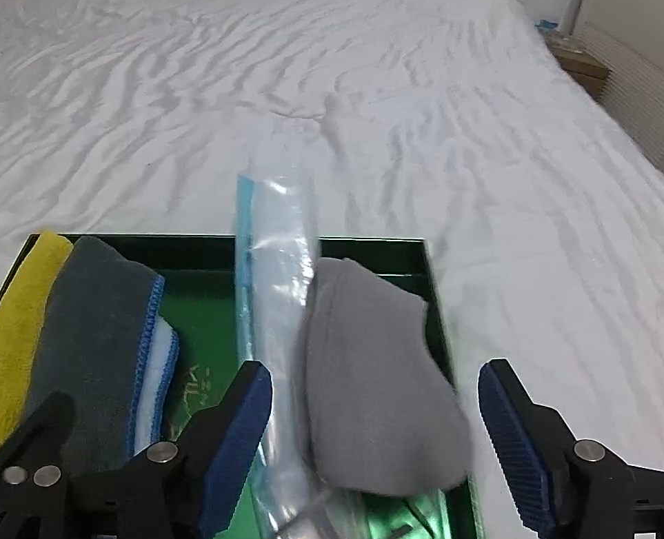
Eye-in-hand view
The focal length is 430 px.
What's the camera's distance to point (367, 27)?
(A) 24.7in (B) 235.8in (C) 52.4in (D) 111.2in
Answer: A
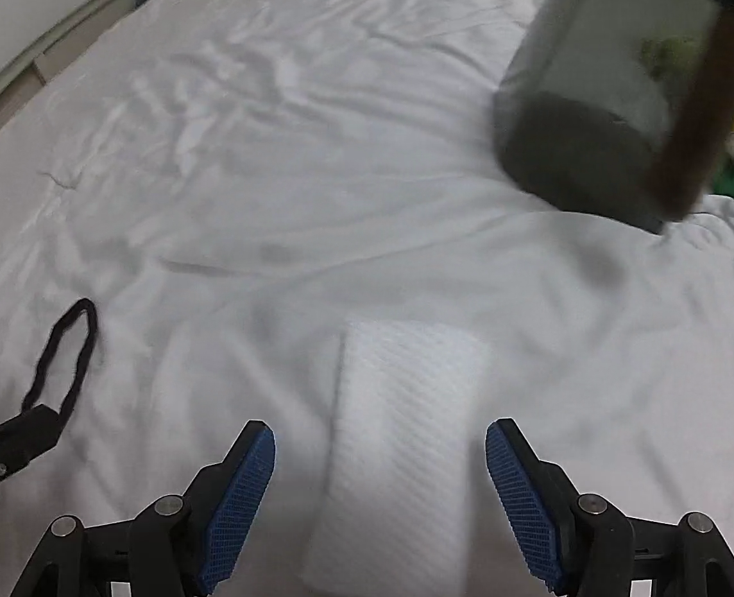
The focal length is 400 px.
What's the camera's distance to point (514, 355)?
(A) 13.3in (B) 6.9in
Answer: B
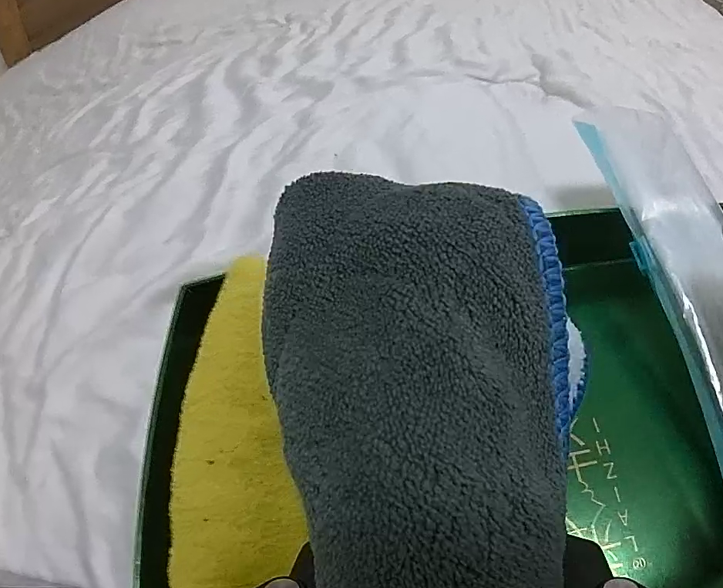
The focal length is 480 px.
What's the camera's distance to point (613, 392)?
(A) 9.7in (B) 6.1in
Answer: B
